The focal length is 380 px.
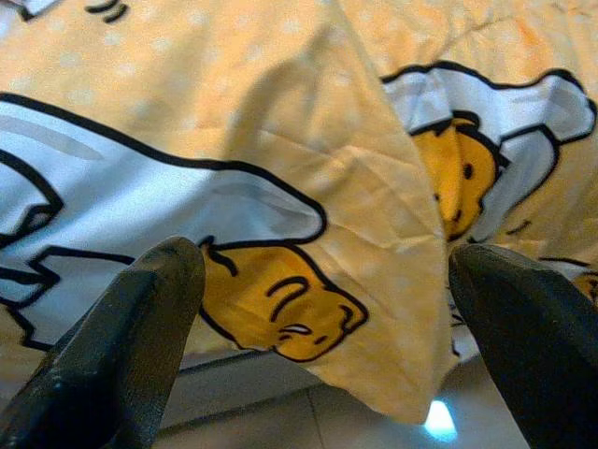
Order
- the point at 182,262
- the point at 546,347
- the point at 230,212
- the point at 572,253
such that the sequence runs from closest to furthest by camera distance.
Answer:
the point at 546,347 → the point at 182,262 → the point at 230,212 → the point at 572,253

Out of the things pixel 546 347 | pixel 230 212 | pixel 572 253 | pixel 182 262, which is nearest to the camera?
pixel 546 347

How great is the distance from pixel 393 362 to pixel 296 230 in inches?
5.80

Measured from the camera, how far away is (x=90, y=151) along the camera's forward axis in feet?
0.642

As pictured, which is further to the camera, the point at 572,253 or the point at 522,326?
the point at 572,253

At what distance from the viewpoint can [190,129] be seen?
0.226m

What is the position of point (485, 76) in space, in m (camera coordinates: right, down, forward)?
(0.142, -0.112, 0.287)

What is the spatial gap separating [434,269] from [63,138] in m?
0.244

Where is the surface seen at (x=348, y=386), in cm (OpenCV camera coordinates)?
(4.6, 15.2, 35.0)

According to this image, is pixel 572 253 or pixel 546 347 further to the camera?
pixel 572 253

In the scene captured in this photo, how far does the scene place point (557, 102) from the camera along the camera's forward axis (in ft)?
0.973

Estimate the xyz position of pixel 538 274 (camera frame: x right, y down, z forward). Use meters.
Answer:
(0.047, 0.010, 0.074)

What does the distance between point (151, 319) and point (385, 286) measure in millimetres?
233

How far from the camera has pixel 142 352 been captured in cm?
6.5

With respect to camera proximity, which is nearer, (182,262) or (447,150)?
(182,262)

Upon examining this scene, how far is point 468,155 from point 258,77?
0.170 m

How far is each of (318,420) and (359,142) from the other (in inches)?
23.60

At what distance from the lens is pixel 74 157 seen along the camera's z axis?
193mm

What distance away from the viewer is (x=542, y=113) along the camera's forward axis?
291 mm

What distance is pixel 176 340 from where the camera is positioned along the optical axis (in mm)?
83

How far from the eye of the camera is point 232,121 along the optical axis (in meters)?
0.240

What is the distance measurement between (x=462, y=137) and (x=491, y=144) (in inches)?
0.91

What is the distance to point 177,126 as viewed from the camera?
0.733 ft
